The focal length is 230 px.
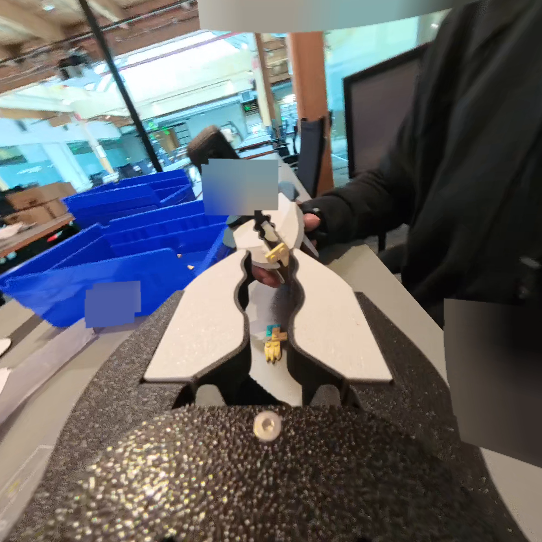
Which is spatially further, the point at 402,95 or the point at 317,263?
the point at 402,95

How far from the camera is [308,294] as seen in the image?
3.62 inches

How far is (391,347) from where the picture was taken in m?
0.071

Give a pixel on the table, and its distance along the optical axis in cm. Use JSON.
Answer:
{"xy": [366, 278], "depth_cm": 29.4}

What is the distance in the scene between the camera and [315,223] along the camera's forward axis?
0.832 ft

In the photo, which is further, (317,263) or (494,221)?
(494,221)

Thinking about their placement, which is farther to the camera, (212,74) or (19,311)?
(212,74)

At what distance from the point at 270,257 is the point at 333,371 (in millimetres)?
102

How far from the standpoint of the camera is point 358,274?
306 millimetres

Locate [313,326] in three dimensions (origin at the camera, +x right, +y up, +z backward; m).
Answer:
(0.015, -0.019, -0.078)

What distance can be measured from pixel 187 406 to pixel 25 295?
1.353ft

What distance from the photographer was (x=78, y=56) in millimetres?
4023

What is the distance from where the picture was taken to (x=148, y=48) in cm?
428.1

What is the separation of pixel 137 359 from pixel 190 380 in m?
0.018

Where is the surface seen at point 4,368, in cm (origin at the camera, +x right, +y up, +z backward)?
(-36.9, -13.5, -31.5)

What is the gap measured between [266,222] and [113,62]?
5.058ft

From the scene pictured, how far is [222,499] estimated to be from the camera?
0.130 ft

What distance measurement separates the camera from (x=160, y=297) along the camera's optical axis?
0.312m
